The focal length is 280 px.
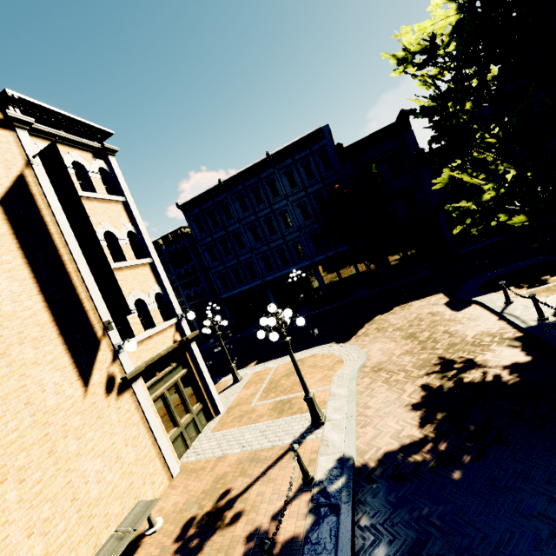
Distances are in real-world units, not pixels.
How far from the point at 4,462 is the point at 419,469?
7.99 m

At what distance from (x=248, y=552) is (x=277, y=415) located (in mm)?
4234

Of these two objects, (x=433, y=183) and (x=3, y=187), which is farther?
(x=433, y=183)

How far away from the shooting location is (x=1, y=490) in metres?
5.11

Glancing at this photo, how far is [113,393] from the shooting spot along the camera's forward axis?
24.9 ft

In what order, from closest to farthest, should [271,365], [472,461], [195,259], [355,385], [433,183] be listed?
[472,461]
[355,385]
[271,365]
[433,183]
[195,259]

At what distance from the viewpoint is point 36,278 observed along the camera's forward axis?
689cm

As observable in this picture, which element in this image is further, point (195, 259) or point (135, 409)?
point (195, 259)

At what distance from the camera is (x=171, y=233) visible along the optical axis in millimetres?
29359

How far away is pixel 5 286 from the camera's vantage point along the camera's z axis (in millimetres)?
6258

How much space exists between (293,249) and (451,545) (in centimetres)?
2215

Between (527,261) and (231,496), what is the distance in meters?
16.4

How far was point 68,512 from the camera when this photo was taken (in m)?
5.85

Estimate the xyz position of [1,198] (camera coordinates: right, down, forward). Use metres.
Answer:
(-6.77, -1.95, 6.80)

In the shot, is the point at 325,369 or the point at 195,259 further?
the point at 195,259

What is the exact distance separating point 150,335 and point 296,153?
19791mm

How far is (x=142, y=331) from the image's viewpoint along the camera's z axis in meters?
9.27

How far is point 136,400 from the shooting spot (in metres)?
8.13

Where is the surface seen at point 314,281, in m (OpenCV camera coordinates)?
(3.26, 0.28, 25.17)

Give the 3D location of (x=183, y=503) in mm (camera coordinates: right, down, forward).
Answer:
(-2399, 5737, 7074)

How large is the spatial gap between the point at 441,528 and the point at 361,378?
535 cm

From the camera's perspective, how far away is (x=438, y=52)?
29.2 ft

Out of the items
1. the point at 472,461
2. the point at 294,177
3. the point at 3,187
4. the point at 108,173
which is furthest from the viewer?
the point at 294,177
